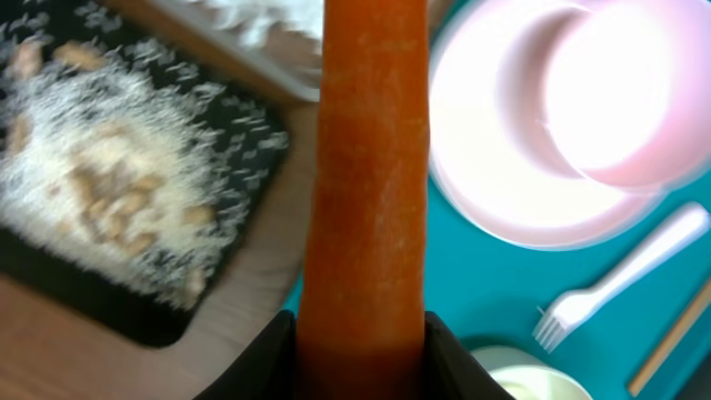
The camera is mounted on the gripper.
Q: Relative to the gripper, how far over to the left or right is the long orange carrot at 361,312?
A: right by 2mm
Q: sideways move needed to align with the fork at 682,228?
A: right by 247mm
Q: L/R offset to the round white plate at 547,210 from the tips?
A: right by 141mm
Q: How far is the teal tray at 492,279 from my fingertips?
A: about 212mm
